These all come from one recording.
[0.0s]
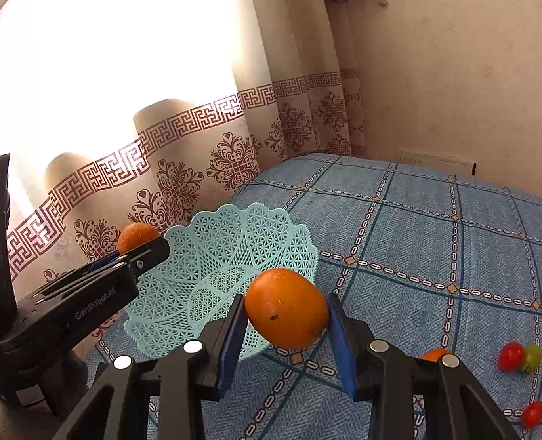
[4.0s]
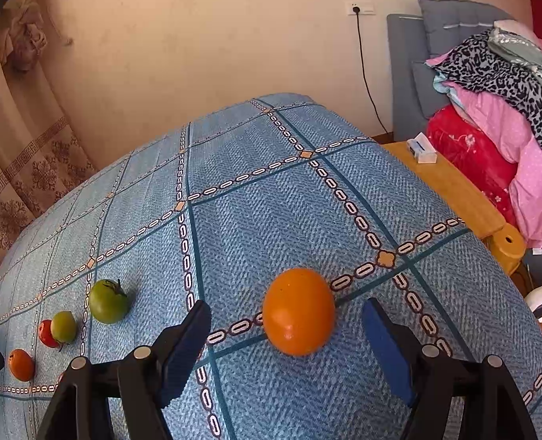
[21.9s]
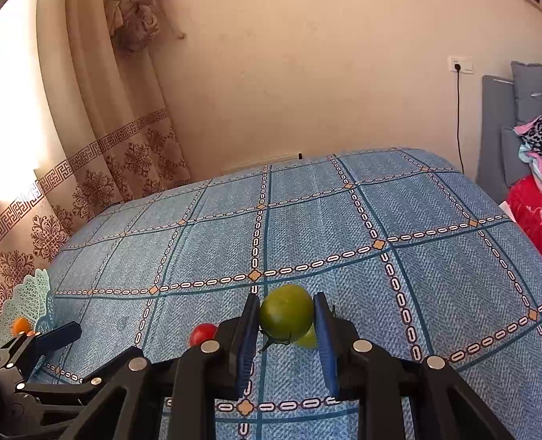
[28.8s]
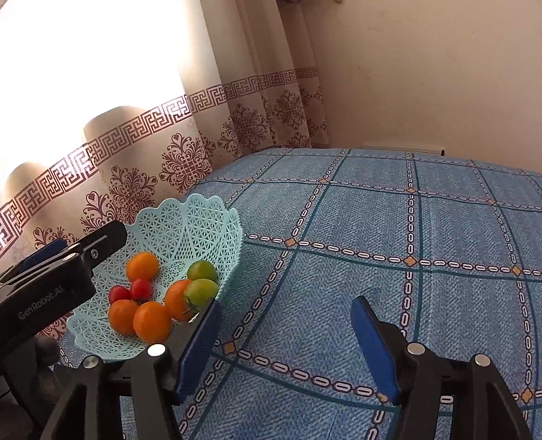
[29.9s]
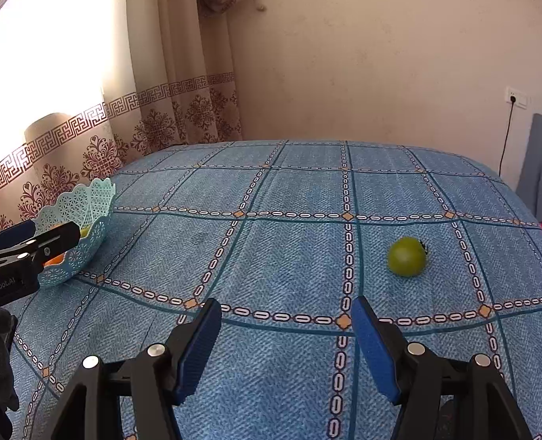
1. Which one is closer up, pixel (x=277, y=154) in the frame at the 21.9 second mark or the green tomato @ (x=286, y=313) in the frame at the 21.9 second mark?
green tomato @ (x=286, y=313) in the frame at the 21.9 second mark
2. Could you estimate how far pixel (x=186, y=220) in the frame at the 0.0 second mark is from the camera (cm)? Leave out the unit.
50.9
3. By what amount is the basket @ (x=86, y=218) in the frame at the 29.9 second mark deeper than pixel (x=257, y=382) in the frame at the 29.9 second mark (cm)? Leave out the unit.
18.2
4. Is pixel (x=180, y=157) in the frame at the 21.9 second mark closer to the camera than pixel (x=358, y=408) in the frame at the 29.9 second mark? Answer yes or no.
No.
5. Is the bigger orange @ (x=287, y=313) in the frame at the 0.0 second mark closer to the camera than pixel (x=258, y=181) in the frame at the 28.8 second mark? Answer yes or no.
Yes.
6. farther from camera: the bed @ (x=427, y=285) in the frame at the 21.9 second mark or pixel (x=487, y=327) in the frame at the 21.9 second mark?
bed @ (x=427, y=285) in the frame at the 21.9 second mark
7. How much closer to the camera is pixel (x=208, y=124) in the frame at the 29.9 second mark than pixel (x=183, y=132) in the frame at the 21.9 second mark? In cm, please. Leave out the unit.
25.7
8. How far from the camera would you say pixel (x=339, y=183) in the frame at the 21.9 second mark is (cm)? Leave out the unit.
34.7
